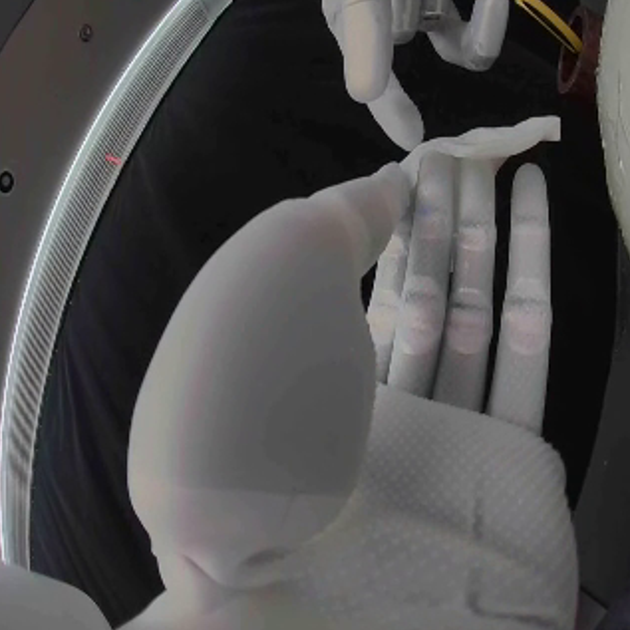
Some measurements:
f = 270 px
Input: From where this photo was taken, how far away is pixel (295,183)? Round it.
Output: About 26 in.
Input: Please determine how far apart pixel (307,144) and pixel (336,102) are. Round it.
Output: About 5 in.
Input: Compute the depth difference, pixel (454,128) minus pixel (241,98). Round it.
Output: About -9 in.
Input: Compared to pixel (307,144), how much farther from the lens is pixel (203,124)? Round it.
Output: About 6 in.
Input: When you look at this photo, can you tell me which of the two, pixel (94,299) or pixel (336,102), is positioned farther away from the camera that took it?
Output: Pixel (94,299).
